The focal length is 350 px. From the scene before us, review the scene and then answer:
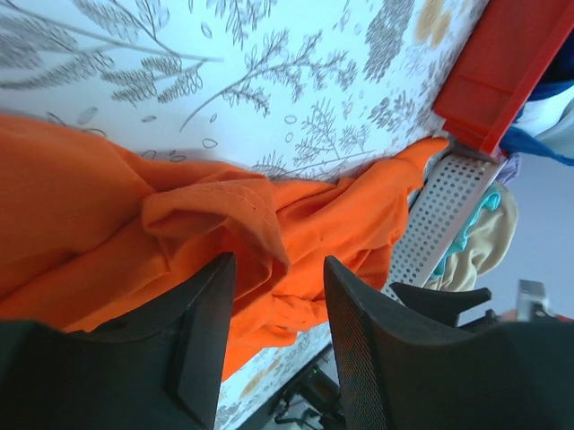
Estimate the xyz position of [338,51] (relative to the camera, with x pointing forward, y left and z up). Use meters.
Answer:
(0.189, -0.032, 0.090)

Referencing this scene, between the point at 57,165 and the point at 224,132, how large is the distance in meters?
0.08

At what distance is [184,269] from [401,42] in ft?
0.69

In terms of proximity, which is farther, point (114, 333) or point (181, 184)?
point (181, 184)

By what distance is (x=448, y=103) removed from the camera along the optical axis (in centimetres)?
37.0

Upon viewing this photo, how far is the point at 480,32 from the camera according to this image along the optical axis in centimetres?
34.8

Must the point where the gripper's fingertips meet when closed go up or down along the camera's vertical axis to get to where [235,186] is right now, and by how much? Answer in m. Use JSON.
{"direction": "up", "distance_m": 0.030}

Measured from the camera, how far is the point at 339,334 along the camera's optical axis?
102 millimetres

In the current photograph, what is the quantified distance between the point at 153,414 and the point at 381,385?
0.04 m

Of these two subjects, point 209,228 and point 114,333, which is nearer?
point 114,333

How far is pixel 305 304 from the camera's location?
1.122 ft

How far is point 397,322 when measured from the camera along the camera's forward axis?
0.08 metres

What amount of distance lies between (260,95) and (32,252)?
0.356 ft

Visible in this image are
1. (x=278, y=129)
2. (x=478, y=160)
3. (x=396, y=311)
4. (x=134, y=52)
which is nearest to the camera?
(x=396, y=311)

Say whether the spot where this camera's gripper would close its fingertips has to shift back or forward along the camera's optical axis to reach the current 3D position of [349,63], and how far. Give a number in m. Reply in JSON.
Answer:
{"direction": "forward", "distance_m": 0.054}

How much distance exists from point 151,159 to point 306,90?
94mm

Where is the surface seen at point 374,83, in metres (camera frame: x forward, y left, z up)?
(0.244, -0.066, 0.094)

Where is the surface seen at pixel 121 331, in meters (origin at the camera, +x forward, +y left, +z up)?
(0.067, 0.030, -0.022)

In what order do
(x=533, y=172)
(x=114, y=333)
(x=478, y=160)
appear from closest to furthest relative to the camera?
(x=114, y=333) → (x=478, y=160) → (x=533, y=172)

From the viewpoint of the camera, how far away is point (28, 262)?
100 mm

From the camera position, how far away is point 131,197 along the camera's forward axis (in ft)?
0.38

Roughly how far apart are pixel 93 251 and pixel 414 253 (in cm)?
55.9

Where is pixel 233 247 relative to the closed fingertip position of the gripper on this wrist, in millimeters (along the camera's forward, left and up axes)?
(12, 20, 5)

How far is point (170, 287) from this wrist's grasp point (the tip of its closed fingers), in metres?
0.05

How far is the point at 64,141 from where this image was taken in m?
0.09

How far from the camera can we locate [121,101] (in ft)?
0.36
